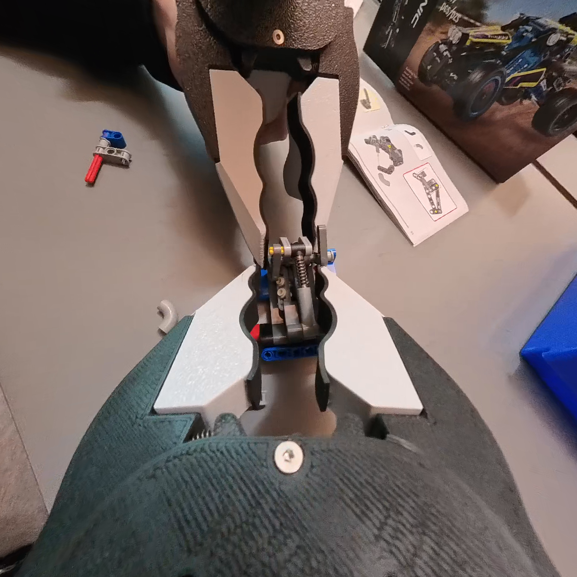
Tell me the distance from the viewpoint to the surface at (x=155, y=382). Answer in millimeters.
Around 68 millimeters.
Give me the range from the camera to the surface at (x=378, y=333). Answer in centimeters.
Around 8.5 centimeters.
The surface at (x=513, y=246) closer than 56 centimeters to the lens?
Yes.
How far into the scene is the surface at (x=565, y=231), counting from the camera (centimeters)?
Around 30.0 centimeters.
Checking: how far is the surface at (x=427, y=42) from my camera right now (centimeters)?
Around 27.4 centimeters.
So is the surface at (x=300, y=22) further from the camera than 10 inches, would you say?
No.
